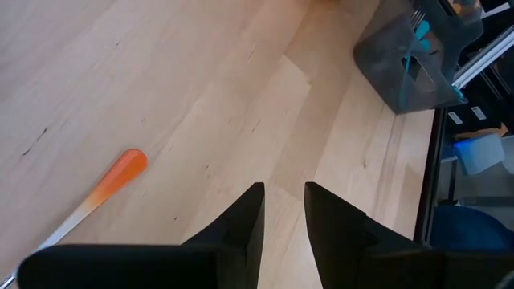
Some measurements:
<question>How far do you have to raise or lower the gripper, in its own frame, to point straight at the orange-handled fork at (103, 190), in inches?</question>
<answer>Down by 1.2 inches.</answer>
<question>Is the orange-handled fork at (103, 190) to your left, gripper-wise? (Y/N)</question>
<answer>Y.</answer>
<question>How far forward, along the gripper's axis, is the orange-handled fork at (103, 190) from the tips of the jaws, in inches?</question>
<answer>2.2 inches.</answer>
